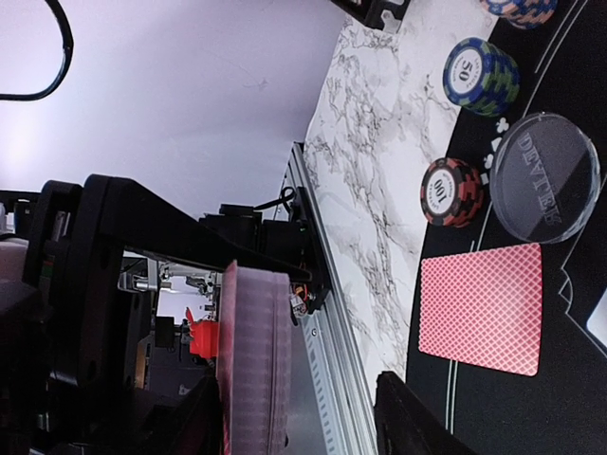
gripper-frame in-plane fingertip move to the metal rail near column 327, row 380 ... Right: 1.4 inches; down: 8.9 inches.
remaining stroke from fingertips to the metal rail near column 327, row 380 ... 6.8 inches.
